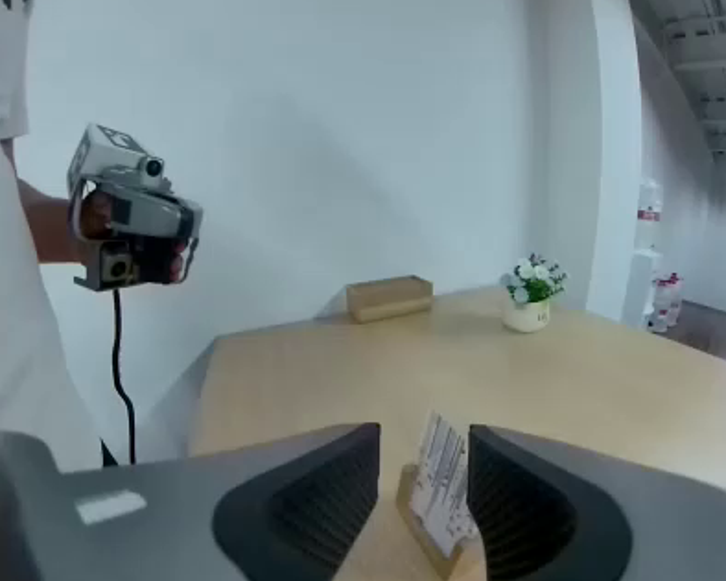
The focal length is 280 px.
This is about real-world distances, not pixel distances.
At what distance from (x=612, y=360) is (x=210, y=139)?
1071 mm

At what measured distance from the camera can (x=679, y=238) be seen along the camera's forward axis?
2116 mm

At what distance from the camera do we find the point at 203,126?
2.029ft

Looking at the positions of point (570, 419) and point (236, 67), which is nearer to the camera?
point (570, 419)

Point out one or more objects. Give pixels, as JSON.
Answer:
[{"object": "card stand", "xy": [435, 556]}]

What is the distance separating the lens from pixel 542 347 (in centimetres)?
52.7

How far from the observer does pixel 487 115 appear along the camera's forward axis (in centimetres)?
84.5

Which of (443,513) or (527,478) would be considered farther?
(443,513)

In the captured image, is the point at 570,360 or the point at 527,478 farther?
the point at 570,360

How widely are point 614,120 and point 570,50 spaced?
37.2cm

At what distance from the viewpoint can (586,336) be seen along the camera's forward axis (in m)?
0.535

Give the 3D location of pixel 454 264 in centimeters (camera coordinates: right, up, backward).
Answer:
(32.3, 9.3, -94.8)

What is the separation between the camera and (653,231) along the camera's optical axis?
3.808 ft

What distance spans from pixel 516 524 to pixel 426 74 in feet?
3.420

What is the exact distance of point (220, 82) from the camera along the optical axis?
23.56 inches

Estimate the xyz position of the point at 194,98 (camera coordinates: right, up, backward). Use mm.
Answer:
(-445, 471, -591)

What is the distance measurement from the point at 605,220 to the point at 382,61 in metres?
1.055

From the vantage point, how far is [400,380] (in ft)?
1.601
